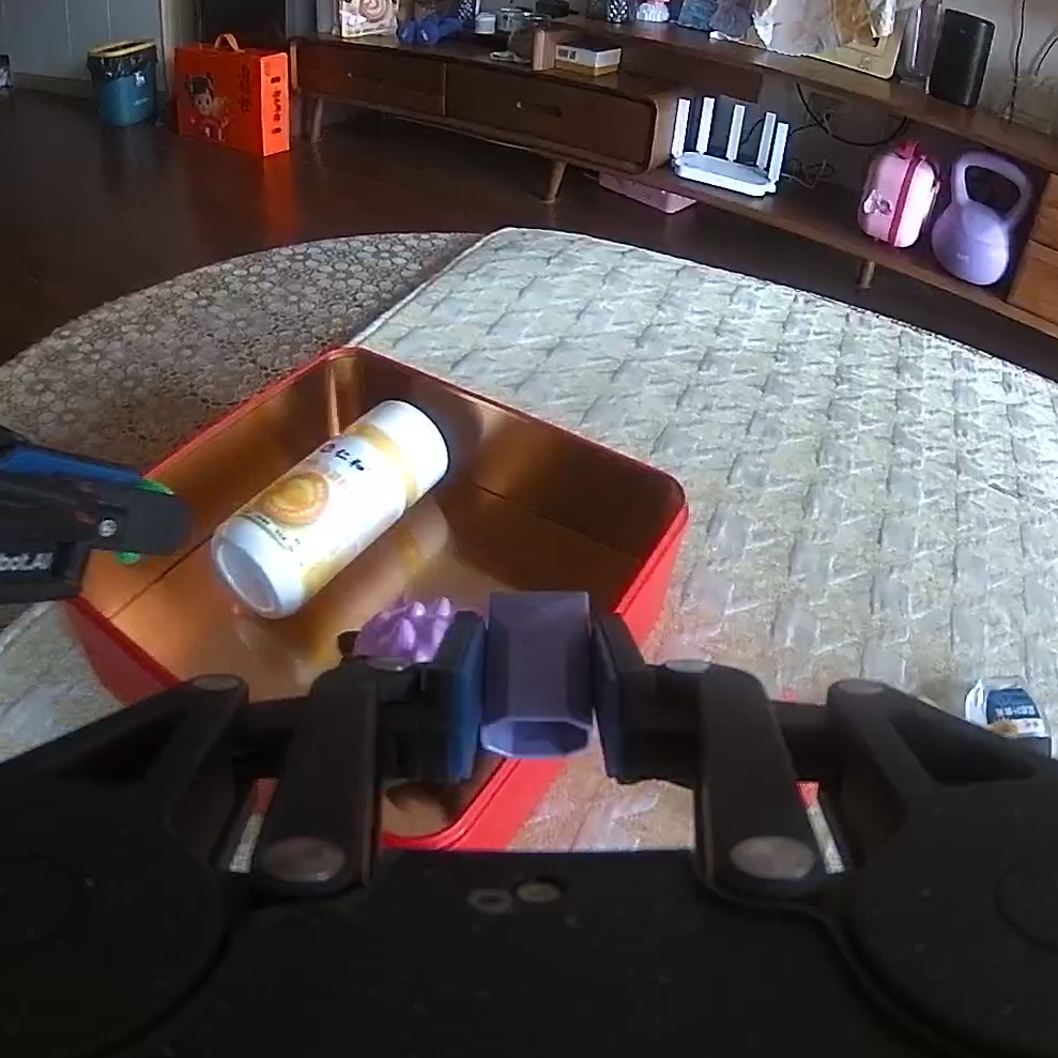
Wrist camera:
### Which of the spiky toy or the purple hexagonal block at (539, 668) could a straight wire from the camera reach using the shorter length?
the purple hexagonal block

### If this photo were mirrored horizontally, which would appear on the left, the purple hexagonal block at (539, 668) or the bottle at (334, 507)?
the purple hexagonal block

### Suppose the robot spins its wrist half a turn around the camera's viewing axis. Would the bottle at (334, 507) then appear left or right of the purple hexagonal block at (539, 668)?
right

